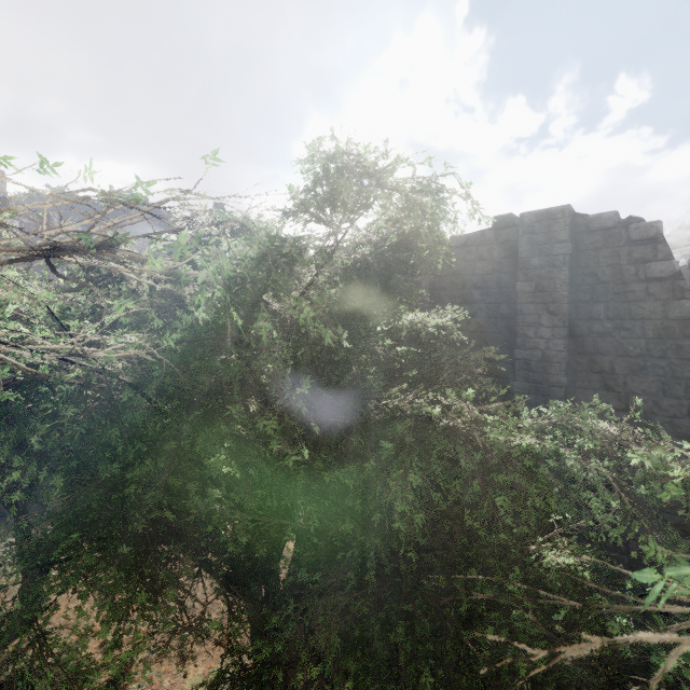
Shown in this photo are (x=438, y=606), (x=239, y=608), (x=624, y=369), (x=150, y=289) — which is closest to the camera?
(x=438, y=606)

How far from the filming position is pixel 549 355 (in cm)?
980

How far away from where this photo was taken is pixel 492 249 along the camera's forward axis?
1117cm

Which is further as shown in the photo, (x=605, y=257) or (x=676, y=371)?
(x=605, y=257)

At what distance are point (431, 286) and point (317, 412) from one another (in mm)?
9623

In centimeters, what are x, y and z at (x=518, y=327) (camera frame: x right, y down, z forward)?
(518, -53, 1034)

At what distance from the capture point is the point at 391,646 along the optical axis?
377cm

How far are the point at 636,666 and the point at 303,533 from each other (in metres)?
3.92

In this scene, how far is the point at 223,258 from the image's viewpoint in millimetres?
1733

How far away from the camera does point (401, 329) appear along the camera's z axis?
7.07m

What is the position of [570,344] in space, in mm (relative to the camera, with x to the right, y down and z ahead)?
(6393, -15, 9766)

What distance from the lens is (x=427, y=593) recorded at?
161 inches

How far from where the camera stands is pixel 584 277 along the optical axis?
949 centimetres

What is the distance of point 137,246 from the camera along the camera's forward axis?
62.4 m

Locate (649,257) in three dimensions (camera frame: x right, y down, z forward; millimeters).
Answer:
(7573, -2185, 8578)

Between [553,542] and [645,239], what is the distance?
8304 millimetres

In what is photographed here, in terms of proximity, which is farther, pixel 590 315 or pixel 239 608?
pixel 590 315

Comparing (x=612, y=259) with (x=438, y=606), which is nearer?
(x=438, y=606)

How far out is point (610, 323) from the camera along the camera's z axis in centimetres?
914

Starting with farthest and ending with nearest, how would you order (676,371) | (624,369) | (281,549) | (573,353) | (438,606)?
(573,353) > (624,369) > (676,371) > (281,549) > (438,606)

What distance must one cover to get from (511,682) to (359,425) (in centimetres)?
291

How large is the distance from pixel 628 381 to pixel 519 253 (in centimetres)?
443

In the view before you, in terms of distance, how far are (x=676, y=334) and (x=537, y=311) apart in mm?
3024
